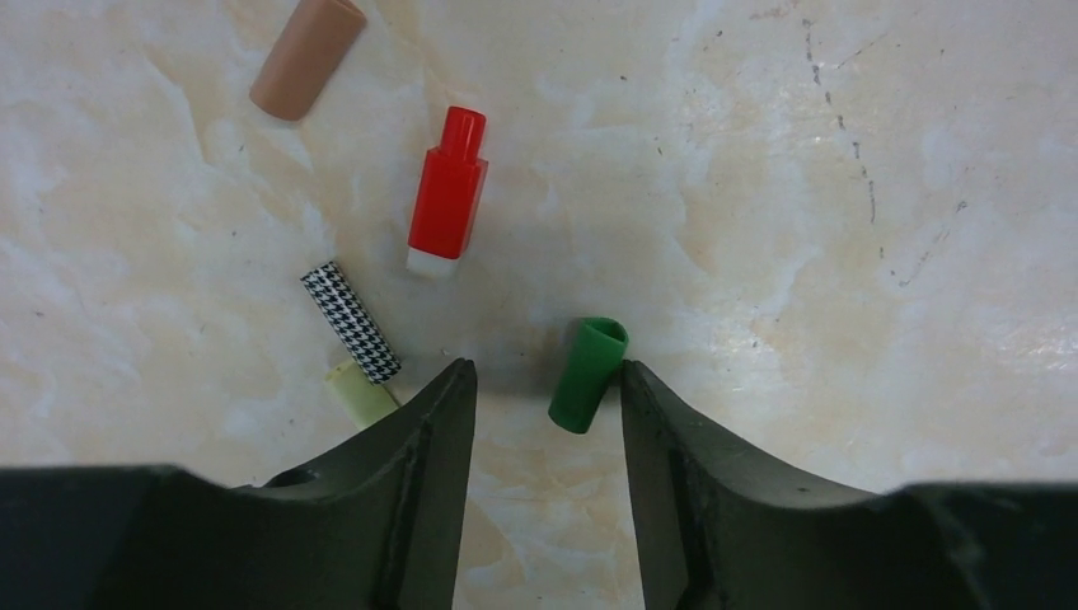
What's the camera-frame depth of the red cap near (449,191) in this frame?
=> 12.6 centimeters
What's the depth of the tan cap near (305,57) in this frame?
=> 12.1 centimeters
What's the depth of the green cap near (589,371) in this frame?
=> 14.2 centimeters
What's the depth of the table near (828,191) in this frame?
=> 12.9 centimeters
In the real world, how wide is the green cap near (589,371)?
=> 1.2 centimeters
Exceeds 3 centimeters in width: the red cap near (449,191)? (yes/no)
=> no
